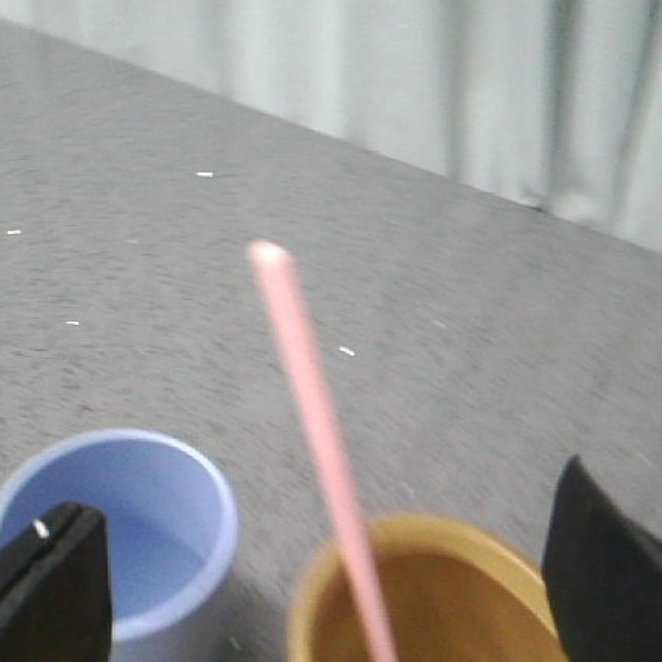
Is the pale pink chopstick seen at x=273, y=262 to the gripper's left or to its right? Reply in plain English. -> Left, as far as I can tell.
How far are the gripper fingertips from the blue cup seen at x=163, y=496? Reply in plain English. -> It's 178 mm.
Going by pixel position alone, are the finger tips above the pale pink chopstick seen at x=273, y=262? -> No.
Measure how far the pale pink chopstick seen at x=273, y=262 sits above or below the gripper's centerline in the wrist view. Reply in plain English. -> A correction of 22 mm up.
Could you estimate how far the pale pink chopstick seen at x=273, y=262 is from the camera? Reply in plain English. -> Estimated at 195 mm.
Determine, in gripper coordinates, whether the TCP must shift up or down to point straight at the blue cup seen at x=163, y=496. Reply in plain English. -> Move the gripper down.
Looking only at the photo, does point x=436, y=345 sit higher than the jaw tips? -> Yes.
